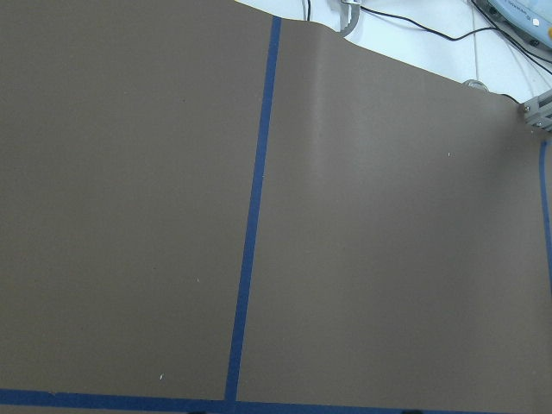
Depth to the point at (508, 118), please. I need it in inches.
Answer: Approximately 21.5 in.
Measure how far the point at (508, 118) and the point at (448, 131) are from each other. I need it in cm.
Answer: Approximately 11.4 cm.
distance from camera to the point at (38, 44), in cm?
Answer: Approximately 35.2 cm.
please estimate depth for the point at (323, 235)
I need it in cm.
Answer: Approximately 40.6 cm.
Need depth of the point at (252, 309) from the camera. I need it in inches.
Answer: Approximately 14.3 in.
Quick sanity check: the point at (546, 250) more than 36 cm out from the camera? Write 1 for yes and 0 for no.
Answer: 1
